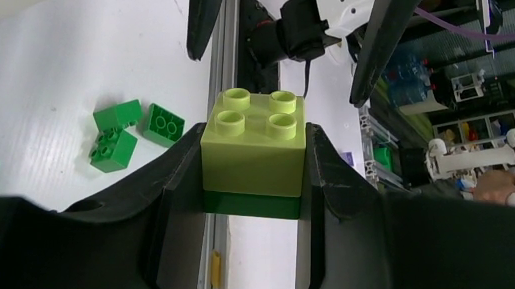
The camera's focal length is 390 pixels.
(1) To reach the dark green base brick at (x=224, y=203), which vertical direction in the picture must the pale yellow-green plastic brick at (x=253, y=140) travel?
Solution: down
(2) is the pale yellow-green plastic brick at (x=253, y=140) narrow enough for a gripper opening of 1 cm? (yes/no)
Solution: no
